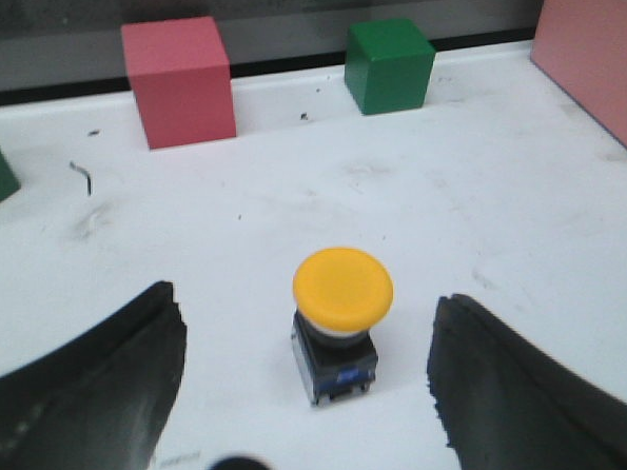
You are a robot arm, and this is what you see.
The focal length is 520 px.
Between pixel x=345, y=157 and pixel x=521, y=355, the one that comes first in depth is pixel x=521, y=355.
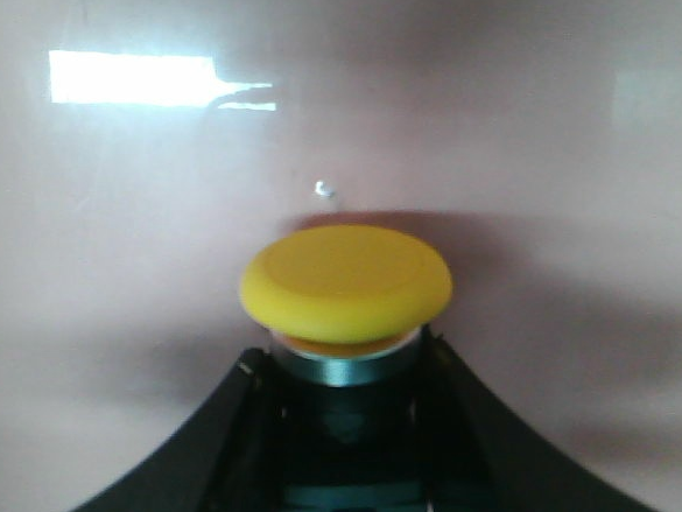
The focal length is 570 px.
Between pixel x=145, y=272 and pixel x=335, y=454, the one that comes first in depth is pixel x=335, y=454.
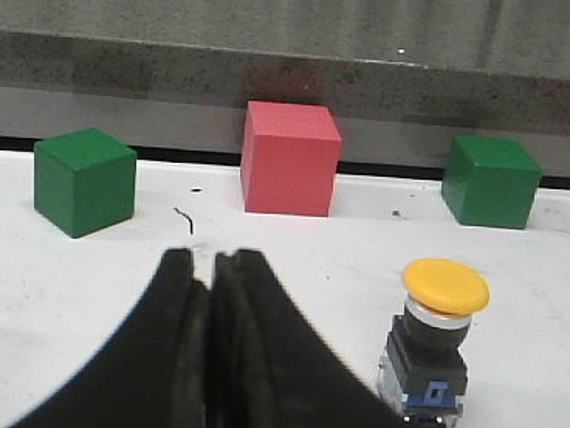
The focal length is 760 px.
Between pixel x=172, y=104 and pixel x=104, y=289, the one that comes first in depth is pixel x=104, y=289.
